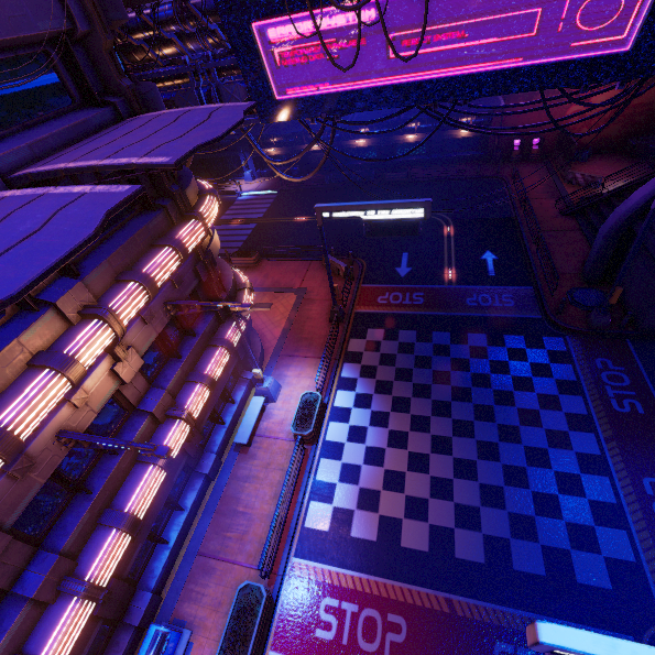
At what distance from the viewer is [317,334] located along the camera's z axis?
20872 millimetres

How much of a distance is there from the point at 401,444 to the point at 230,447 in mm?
7783

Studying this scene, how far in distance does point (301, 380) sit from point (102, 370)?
10.1 metres

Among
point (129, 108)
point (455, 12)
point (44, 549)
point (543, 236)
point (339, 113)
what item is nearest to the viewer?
point (44, 549)

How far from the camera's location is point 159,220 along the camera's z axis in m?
11.6

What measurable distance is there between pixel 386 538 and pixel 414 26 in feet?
57.8

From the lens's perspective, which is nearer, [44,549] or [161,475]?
[44,549]

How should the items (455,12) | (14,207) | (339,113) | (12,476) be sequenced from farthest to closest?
(339,113) → (455,12) → (12,476) → (14,207)

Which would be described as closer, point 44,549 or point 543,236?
point 44,549

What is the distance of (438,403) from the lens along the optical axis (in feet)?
54.2

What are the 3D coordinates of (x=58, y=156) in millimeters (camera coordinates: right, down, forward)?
(-5819, -3693, 7607)

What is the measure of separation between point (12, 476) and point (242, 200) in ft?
113

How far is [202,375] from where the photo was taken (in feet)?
43.5

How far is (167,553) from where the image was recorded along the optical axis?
12.8 m

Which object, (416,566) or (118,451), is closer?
(118,451)

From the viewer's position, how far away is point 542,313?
1959 cm

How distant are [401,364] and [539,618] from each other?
10.7m

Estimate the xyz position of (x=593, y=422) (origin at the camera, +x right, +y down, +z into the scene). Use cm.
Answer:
(1113, 396, 1477)

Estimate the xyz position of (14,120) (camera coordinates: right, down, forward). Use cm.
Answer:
(-721, -477, 810)

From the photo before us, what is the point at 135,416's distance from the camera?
11.5m

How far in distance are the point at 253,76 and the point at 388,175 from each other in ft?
75.8

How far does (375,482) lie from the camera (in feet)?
47.1

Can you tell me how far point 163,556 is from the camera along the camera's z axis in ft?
41.8
